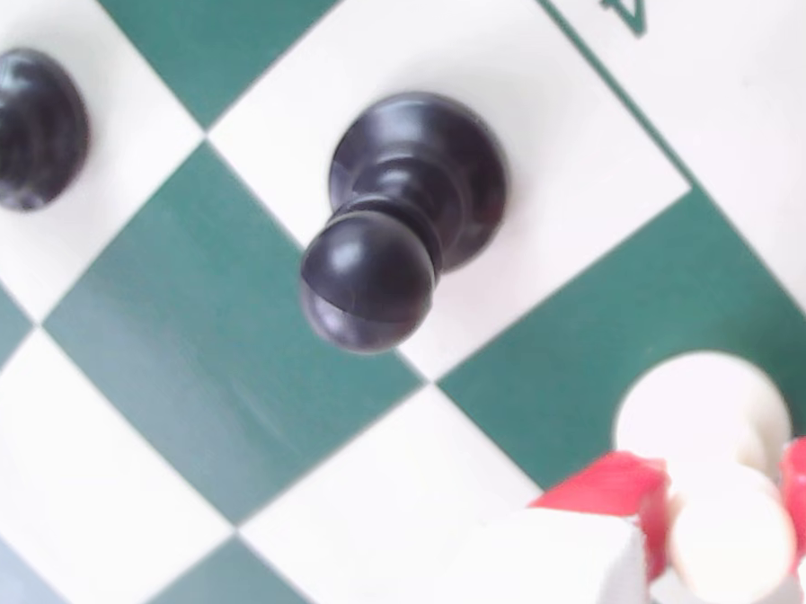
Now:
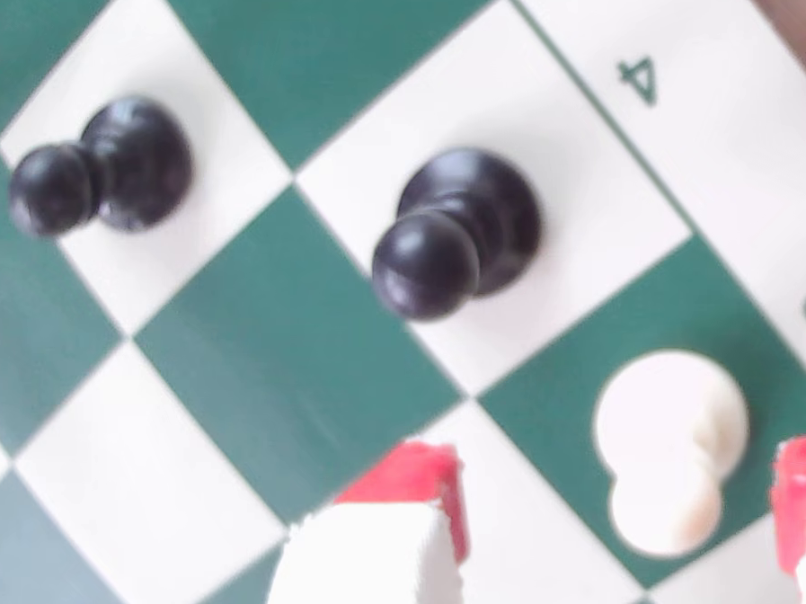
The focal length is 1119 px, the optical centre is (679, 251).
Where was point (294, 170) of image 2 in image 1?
[206, 125]
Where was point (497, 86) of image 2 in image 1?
[447, 16]
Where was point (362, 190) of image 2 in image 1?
[288, 146]
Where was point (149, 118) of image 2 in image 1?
[35, 78]
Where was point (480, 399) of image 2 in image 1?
[440, 383]
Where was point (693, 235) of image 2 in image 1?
[691, 189]
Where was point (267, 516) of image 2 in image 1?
[210, 513]
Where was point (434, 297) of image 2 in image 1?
[383, 314]
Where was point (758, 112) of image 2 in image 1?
[773, 43]
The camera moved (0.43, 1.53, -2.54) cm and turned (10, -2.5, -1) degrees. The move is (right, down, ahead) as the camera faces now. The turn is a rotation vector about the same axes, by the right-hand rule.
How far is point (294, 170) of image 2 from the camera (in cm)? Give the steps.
In image 1: (206, 125)
Lens distortion: too large to triangulate
Depth by eye ≈ 13.4 cm
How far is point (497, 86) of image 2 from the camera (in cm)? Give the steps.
In image 1: (447, 16)
Lens distortion: too large to triangulate
Depth by eye ≈ 13.2 cm
